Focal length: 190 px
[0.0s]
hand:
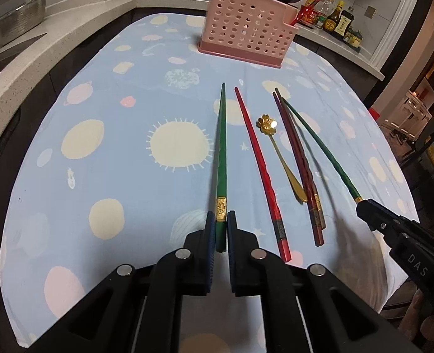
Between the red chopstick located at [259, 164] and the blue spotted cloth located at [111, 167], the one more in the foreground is the blue spotted cloth.
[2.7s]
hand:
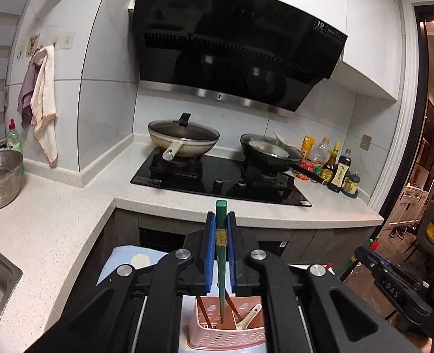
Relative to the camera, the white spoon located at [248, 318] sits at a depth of 0.285m.
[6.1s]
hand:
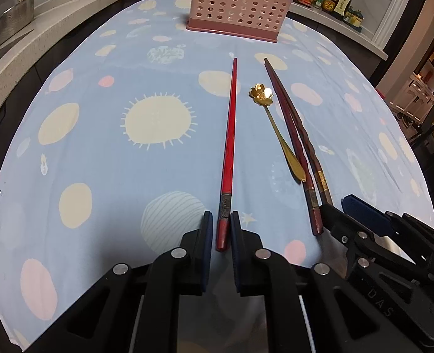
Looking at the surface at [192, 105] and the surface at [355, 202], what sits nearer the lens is the surface at [355, 202].
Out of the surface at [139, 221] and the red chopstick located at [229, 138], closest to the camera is the surface at [139, 221].
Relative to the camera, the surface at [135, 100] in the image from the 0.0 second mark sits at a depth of 0.206m.
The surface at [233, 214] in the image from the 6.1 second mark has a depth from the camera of 0.119m.
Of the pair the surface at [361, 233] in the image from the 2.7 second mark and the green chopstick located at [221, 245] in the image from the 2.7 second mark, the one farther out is the surface at [361, 233] in the image from the 2.7 second mark.
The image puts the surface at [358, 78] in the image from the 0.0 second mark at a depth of 0.737m.
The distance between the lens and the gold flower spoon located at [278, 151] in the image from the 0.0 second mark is 0.216m.
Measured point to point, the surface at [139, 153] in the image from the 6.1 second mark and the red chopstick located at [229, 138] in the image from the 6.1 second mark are 0.075m apart.
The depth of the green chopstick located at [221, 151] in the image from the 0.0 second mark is 0.177m.
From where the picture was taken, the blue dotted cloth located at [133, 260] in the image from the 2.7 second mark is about 0.423m away.
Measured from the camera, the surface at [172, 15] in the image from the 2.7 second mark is 0.520m away.
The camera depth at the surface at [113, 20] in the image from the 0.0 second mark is 0.343m.
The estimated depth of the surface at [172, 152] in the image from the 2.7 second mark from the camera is 0.525m.
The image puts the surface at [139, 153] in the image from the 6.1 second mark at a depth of 0.141m.
